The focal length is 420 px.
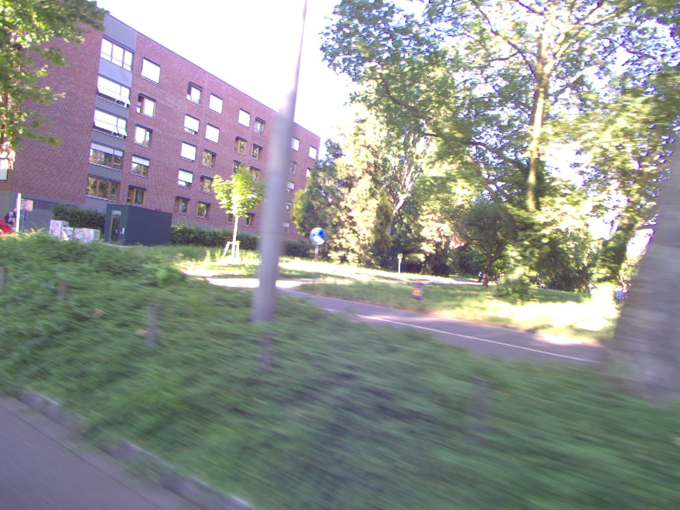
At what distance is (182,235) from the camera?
128 ft

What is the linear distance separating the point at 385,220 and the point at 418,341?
43558 mm

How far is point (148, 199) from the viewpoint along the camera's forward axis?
44.4 m

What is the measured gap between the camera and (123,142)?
136 ft

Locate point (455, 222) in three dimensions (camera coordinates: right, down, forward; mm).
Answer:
(10660, -2857, 39087)

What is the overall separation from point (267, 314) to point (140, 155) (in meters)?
44.5

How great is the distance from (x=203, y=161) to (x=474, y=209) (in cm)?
3197

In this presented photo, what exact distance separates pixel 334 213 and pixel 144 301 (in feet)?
110

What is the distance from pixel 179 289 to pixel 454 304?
1137cm

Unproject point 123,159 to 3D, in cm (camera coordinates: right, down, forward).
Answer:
(-2161, -921, 4171)

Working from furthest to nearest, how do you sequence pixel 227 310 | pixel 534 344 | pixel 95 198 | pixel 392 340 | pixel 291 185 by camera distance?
pixel 95 198 → pixel 534 344 → pixel 227 310 → pixel 291 185 → pixel 392 340

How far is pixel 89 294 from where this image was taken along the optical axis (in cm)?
499

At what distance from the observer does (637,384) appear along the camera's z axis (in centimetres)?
316

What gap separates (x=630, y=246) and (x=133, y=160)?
141 feet

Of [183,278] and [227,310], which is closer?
[227,310]

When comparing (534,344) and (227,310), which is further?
(534,344)

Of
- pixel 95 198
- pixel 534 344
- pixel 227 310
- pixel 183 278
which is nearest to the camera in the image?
pixel 227 310

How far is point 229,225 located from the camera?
55.0 meters

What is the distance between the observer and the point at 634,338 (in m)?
3.21

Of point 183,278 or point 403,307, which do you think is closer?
point 183,278

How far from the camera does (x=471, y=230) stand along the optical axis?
4251 centimetres

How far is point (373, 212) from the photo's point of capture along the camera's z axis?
39690mm

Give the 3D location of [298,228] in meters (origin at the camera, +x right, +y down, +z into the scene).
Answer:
(-4.24, -2.65, 42.69)
